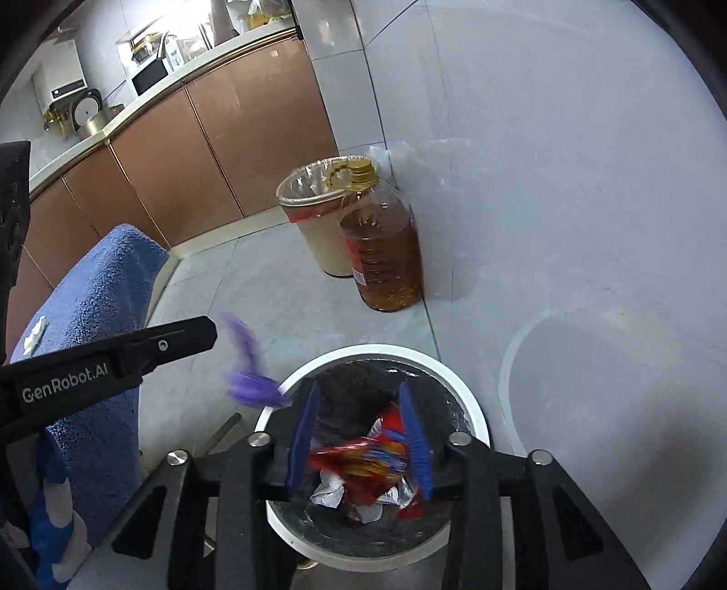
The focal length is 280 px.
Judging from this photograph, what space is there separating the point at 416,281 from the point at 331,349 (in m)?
0.26

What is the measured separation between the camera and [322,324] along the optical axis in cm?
70.9

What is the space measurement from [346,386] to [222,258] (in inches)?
37.46

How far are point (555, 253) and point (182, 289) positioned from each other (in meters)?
1.22

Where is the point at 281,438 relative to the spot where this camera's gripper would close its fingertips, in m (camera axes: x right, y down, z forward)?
(-0.025, 0.002, -0.050)

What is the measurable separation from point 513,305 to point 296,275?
2.513 feet

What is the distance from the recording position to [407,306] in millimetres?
684

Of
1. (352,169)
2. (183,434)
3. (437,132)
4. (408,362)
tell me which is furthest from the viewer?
(183,434)

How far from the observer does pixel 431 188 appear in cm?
32.4

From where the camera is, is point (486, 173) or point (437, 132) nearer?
point (486, 173)

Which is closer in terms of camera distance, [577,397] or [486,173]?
[577,397]

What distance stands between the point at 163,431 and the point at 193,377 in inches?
7.47

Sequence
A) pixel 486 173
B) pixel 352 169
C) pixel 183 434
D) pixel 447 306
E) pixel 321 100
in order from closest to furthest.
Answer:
pixel 486 173 → pixel 447 306 → pixel 352 169 → pixel 183 434 → pixel 321 100

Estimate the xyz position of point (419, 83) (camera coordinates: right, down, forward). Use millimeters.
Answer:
(63, -240, 209)

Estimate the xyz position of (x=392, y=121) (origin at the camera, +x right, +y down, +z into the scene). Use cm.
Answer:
(6.9, -39.4, 46.5)

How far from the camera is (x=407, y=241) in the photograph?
0.55 m

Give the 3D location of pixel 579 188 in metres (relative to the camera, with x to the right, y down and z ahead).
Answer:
(0.081, -0.047, 0.070)

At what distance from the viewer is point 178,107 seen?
62.6 cm

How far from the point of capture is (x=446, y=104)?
16.8cm

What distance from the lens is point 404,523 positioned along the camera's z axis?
257 millimetres

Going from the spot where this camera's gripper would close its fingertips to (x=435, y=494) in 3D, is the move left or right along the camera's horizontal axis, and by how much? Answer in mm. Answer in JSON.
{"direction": "right", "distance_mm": 20}

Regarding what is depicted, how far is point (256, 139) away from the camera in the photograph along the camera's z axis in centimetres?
79.6

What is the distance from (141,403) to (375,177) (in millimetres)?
937

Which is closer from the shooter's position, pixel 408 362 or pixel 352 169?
pixel 408 362

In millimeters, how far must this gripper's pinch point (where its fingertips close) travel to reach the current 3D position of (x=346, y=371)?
204

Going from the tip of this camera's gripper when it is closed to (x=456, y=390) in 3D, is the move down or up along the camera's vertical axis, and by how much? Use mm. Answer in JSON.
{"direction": "down", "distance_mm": 39}

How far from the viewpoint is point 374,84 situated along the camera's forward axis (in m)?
0.52
